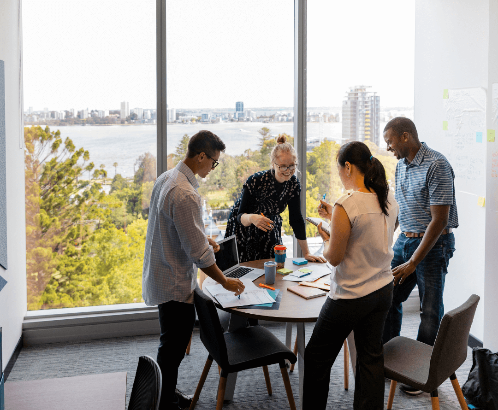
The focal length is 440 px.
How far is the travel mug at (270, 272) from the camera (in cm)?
267.4
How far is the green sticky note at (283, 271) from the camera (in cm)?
290.6
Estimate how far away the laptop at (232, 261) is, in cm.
280.5
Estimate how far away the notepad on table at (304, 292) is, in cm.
254.9
